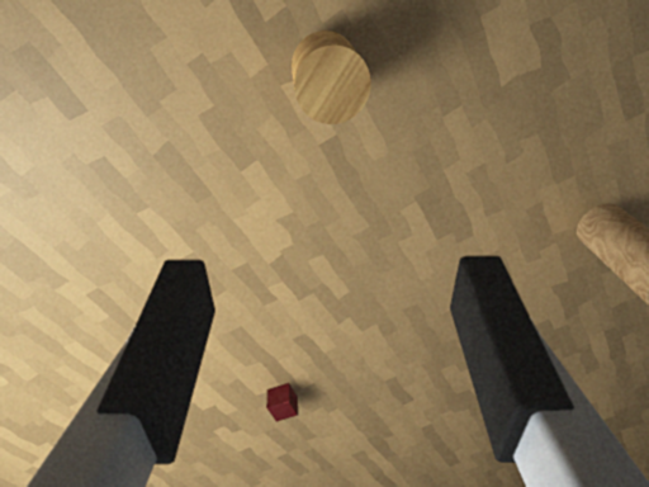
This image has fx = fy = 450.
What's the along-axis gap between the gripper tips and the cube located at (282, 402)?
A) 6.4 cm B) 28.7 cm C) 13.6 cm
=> C
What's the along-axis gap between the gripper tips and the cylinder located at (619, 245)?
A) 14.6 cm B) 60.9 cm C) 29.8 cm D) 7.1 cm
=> A
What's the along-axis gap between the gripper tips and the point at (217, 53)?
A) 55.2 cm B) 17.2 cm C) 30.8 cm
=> B
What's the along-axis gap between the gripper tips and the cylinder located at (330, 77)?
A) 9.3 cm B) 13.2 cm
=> B
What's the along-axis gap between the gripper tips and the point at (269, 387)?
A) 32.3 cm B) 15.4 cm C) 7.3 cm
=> B
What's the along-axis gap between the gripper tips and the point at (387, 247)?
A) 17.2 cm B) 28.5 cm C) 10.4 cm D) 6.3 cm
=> A
